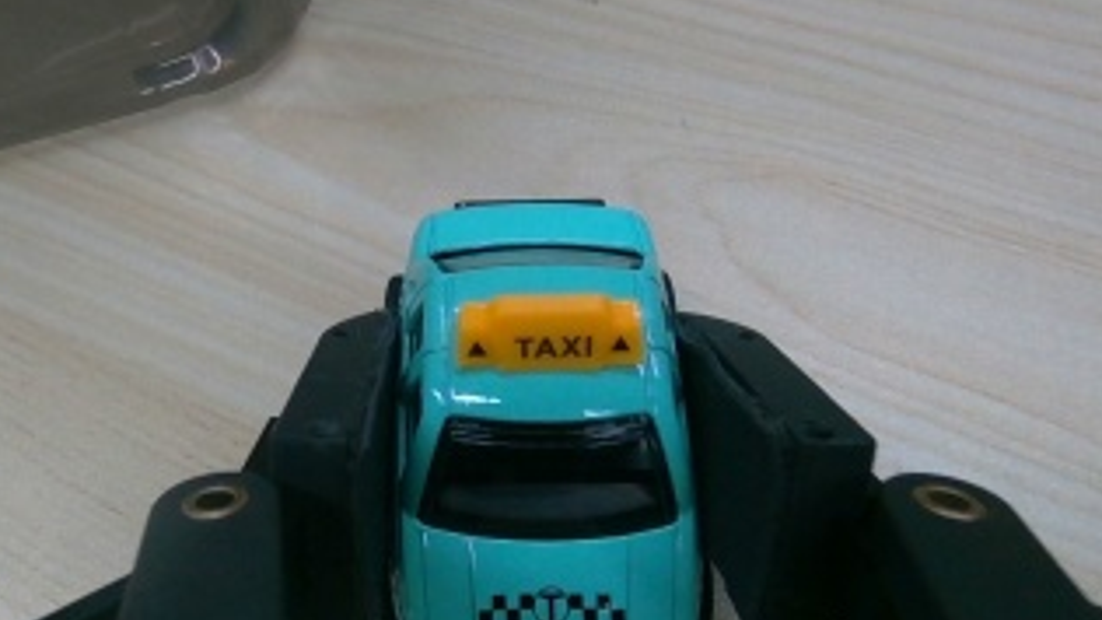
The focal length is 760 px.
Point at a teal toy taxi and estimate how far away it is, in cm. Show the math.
Position in the image: (544, 495)
Edges: (395, 456), (685, 453)
Size in pixels = sqrt((685 - 395)^2 + (456 - 453)^2) = 290 px
True size ≈ 2.9 cm
Distance = focal length * true size / size in pixels = 760 * 2.9 / 290 = 7.6 cm
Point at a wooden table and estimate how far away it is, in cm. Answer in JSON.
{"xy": [956, 113], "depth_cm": 14.5}
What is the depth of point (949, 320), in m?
0.124
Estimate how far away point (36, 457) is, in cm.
11.7
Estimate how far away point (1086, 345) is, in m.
0.122
